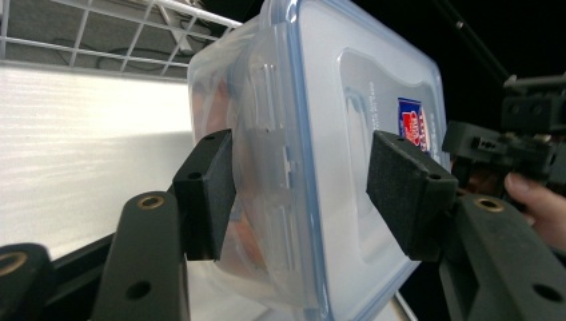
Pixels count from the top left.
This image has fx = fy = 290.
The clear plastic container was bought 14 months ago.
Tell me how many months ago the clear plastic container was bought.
The clear plastic container was bought 14 months ago.

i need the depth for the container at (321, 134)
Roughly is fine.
4 inches

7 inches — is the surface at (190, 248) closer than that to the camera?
yes

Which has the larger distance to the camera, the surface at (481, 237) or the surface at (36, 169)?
the surface at (36, 169)

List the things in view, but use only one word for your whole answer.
Container

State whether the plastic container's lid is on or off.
On

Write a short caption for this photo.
Gripper beside a clear plastic container

